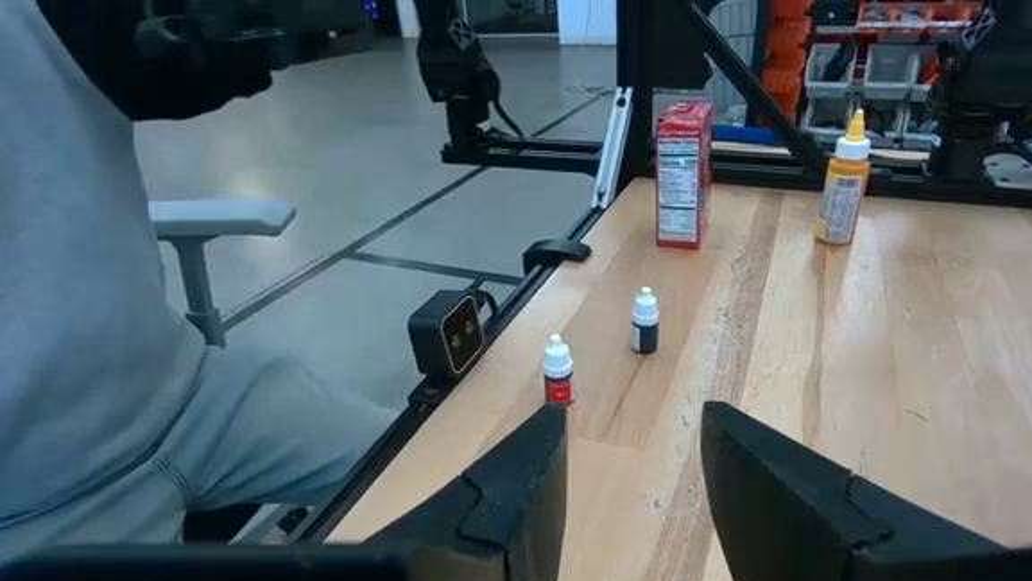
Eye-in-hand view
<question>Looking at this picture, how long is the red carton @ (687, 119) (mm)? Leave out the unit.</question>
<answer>129</answer>
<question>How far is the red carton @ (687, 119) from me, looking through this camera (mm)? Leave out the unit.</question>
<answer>502</answer>
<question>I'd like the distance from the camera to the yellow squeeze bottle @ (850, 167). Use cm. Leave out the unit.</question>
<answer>51</answer>
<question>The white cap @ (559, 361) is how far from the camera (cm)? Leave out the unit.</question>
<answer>36</answer>
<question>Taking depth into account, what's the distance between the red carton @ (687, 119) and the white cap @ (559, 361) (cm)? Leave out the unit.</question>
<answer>27</answer>
